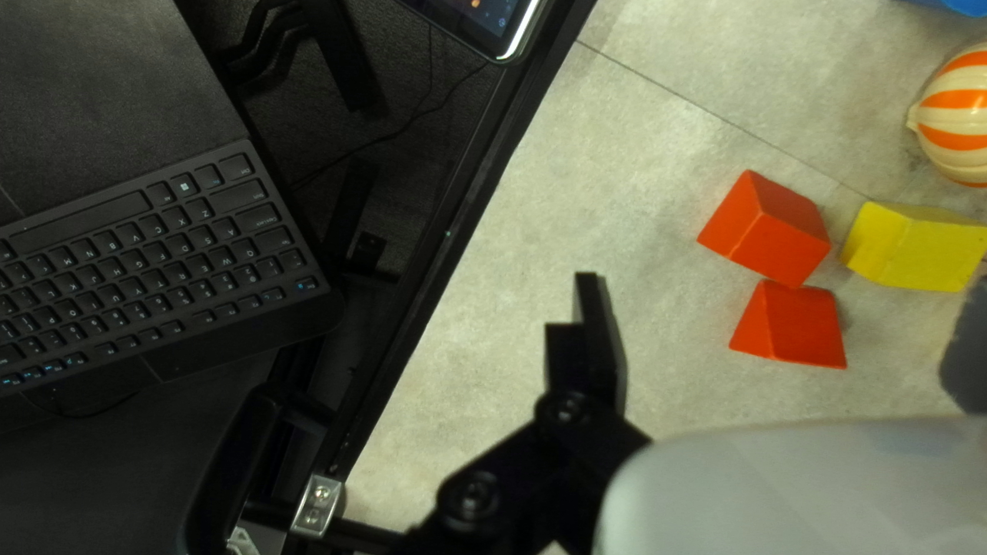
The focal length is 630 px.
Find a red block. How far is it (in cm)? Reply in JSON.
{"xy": [765, 229], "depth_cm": 26.3}
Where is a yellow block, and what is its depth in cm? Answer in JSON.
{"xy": [914, 246], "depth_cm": 26.7}
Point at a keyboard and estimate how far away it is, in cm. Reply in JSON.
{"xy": [161, 262], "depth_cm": 47.1}
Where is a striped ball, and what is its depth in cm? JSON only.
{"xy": [981, 116], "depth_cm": 22.9}
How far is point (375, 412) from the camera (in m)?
0.345
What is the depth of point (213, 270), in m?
0.477
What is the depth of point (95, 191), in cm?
45.7
